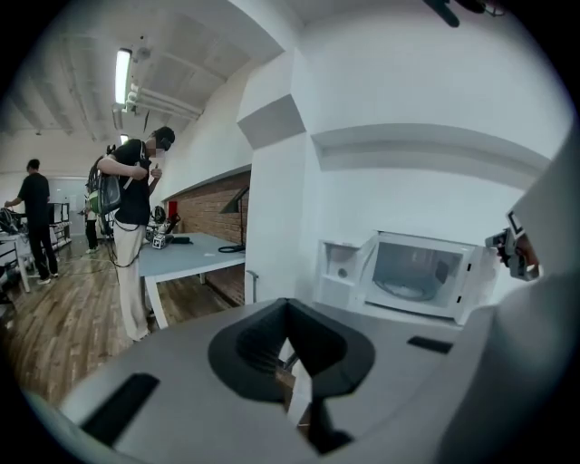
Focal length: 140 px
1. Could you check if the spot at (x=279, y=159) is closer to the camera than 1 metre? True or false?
True.
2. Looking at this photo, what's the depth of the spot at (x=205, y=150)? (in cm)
140.2 centimetres.
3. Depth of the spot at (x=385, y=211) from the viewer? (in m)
0.591 metres.
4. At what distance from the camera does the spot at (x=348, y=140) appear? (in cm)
62.8 centimetres.
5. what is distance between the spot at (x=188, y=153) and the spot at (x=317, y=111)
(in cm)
228.3 centimetres.
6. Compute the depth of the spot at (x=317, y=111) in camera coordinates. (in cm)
58.2 centimetres.
